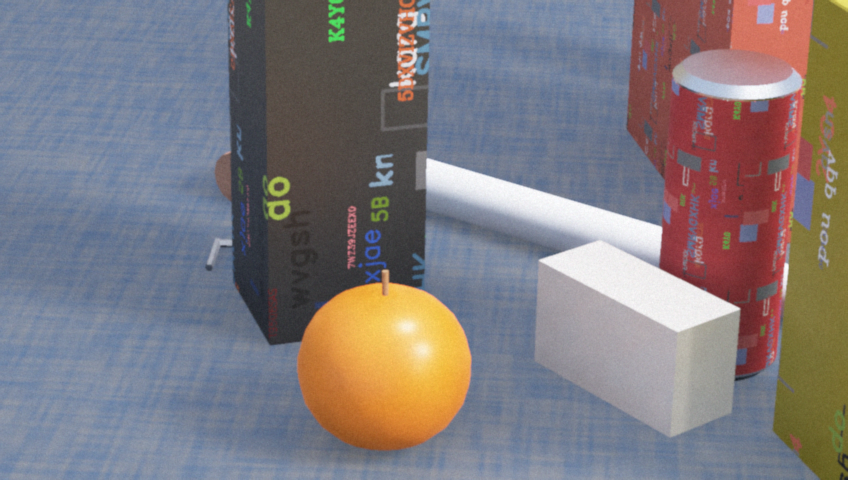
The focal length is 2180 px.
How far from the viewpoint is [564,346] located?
0.93 metres

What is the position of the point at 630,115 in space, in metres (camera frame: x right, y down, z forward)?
(0.113, -0.068, 1.188)

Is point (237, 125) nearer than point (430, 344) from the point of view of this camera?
No

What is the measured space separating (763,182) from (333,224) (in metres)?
0.18

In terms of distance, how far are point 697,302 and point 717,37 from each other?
189 mm

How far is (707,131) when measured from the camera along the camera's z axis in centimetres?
88.2

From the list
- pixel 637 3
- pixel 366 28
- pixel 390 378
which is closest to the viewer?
pixel 390 378

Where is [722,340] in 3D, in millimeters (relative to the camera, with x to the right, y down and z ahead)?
(121, 41, 884)

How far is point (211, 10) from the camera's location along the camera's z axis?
1.38 m

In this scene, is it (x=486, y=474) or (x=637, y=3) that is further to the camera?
(x=637, y=3)

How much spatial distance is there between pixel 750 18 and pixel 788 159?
0.13m

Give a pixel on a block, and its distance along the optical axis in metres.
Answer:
[636,337], 0.886 metres

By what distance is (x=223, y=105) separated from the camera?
1.22 metres

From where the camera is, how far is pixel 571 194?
1114 millimetres

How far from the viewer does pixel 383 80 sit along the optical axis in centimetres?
91.9

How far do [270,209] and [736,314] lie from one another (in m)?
0.20

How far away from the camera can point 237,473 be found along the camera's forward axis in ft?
2.80

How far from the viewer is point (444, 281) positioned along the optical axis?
101.6 centimetres
